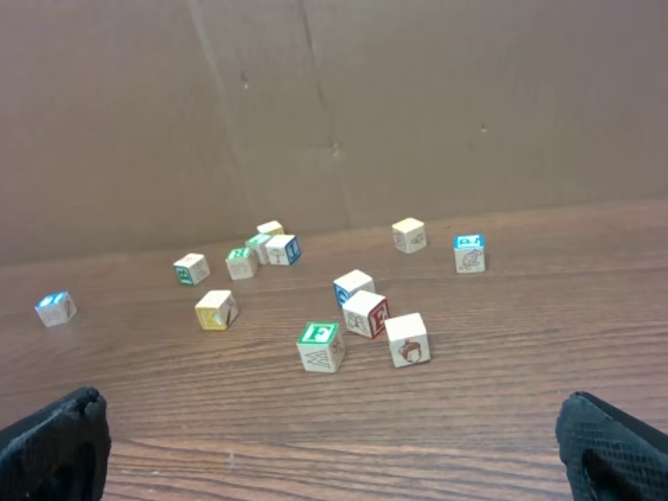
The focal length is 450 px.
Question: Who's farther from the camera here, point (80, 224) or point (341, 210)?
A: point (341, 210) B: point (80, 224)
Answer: B

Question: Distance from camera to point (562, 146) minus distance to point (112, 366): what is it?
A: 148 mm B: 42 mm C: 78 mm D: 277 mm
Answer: C

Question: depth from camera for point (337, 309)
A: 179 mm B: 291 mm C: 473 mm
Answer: C

